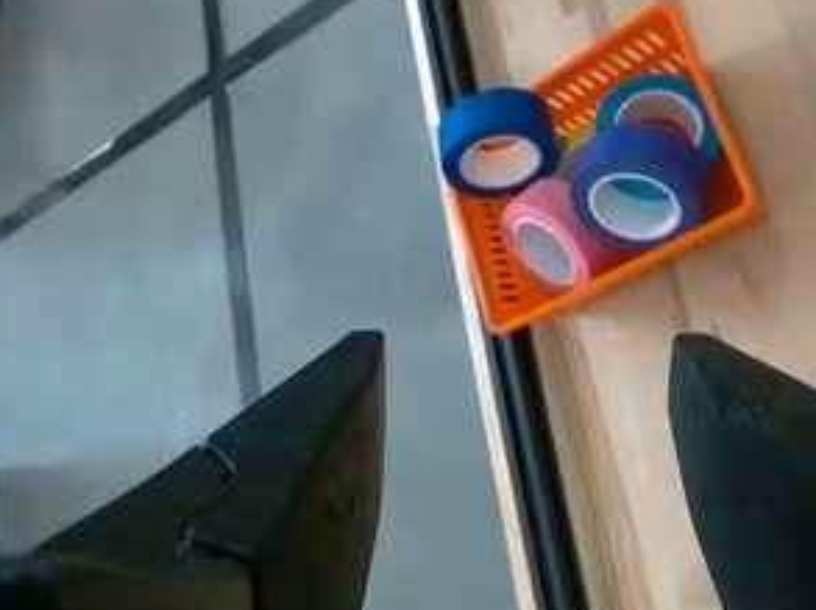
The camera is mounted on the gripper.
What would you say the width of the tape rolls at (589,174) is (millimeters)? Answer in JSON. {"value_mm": 61}
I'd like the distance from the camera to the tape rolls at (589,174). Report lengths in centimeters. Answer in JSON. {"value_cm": 41.1}
